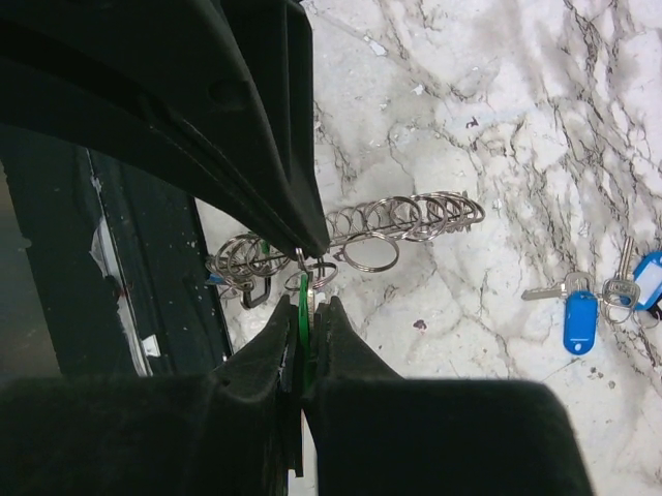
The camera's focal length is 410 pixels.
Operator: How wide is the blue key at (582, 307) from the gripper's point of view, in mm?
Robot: I'd estimate 24 millimeters.
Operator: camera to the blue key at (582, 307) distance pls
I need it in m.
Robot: Around 0.296 meters.
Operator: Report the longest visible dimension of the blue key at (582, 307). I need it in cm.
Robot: I make the blue key at (582, 307) about 4.9 centimeters.
